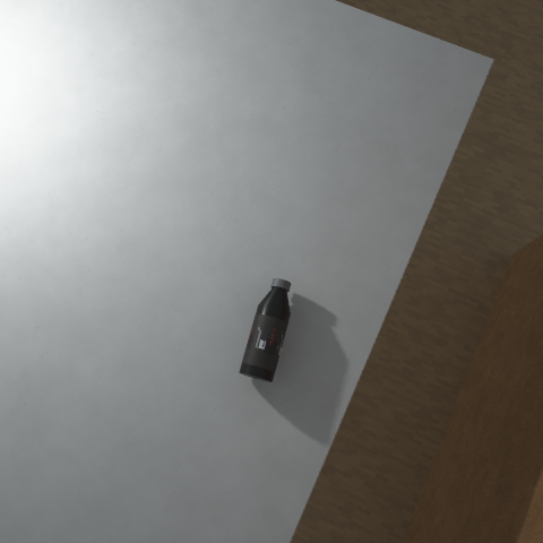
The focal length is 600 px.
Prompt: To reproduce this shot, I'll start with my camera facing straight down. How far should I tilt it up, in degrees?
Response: 14°

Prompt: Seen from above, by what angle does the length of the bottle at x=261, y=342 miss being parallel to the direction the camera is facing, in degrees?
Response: 14°

